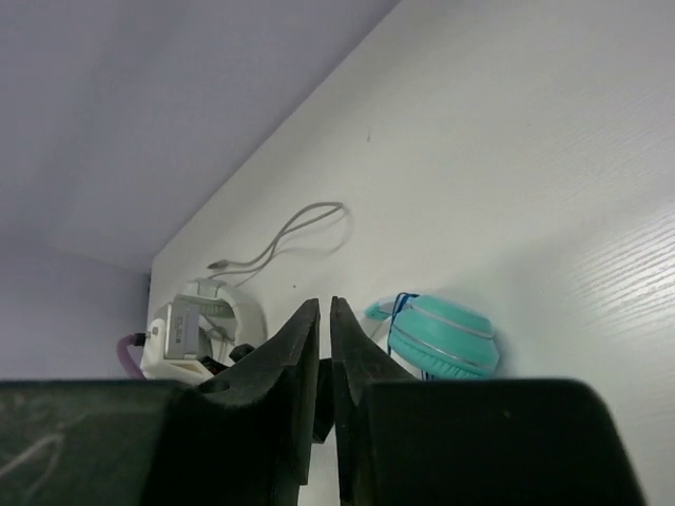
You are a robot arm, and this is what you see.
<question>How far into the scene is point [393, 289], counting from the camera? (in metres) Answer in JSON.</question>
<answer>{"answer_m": 0.448}</answer>
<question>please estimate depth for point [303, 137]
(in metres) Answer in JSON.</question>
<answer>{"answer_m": 0.675}</answer>
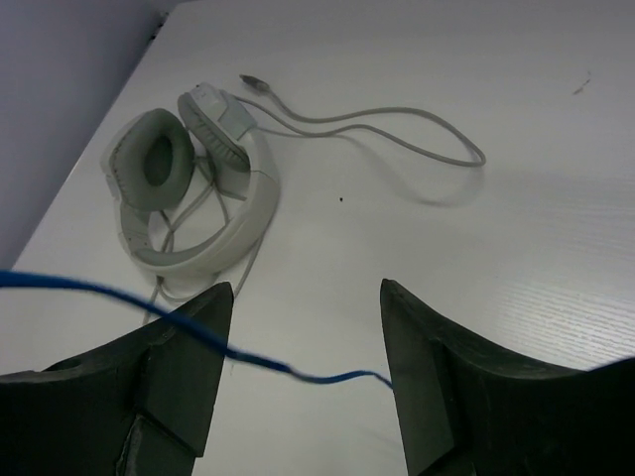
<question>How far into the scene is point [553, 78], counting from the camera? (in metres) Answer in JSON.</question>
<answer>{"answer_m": 0.342}</answer>
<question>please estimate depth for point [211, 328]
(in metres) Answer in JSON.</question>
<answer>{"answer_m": 0.120}</answer>
